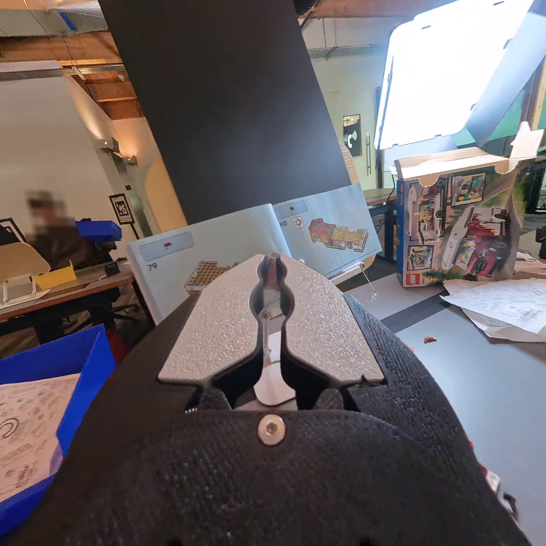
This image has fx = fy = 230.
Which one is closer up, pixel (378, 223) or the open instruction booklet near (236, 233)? the open instruction booklet near (236, 233)
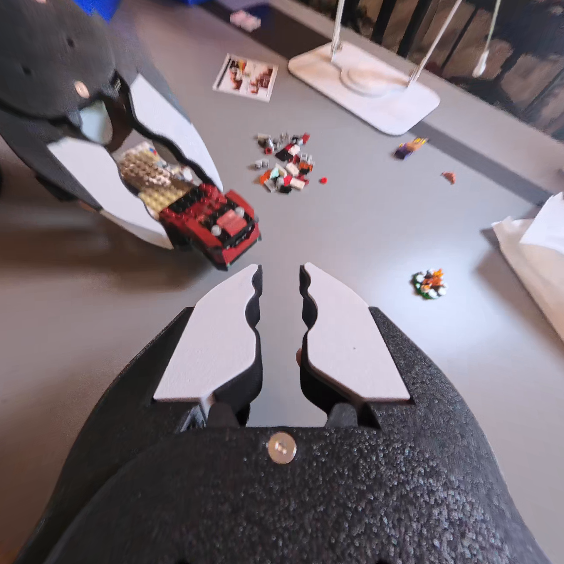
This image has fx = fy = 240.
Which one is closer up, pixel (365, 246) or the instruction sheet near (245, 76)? pixel (365, 246)
